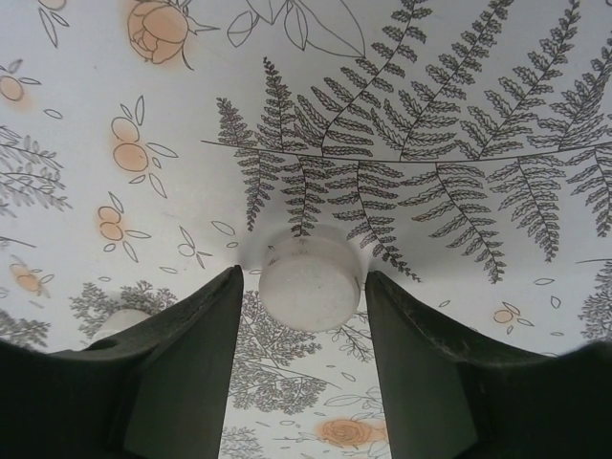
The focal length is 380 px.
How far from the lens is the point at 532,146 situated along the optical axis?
11.5 cm

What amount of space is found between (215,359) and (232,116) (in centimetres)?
7.4

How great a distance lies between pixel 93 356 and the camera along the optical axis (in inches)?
2.43

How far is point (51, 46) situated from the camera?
115 millimetres

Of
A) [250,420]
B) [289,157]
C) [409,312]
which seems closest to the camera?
[409,312]

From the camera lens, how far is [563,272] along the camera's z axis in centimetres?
13.7

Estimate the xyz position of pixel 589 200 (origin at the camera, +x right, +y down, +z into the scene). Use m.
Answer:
(0.092, -0.009, 0.121)

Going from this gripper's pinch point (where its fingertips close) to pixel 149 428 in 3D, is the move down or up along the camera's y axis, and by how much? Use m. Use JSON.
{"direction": "down", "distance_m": 0.016}

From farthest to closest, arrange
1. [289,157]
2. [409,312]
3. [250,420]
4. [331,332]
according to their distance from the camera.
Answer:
1. [250,420]
2. [331,332]
3. [289,157]
4. [409,312]

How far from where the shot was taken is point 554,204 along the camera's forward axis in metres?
0.124

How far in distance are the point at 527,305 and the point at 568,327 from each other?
0.022 metres

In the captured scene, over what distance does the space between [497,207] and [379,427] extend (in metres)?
0.143

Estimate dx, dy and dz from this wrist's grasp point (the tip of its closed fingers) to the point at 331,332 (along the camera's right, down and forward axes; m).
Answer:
(0.012, 0.028, 0.019)

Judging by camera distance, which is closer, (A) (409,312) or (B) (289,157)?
(A) (409,312)

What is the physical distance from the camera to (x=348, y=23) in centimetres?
10.3

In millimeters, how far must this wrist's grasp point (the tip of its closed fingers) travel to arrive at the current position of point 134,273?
76

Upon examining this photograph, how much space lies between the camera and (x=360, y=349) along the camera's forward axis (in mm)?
173

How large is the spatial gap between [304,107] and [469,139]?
0.052 m

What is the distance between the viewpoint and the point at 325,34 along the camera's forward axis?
0.105m

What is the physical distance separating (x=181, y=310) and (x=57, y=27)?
9.3cm

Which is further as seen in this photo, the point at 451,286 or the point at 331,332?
the point at 331,332

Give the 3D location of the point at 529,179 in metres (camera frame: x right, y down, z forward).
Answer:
(0.071, -0.016, 0.120)

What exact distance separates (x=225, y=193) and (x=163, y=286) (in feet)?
0.193

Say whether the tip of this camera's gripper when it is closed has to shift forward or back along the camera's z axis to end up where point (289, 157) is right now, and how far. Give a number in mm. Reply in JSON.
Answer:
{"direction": "back", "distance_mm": 23}

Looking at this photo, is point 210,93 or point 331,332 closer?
point 210,93

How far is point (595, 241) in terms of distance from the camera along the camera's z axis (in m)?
0.129

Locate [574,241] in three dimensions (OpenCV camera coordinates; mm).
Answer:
(93, 5, 130)
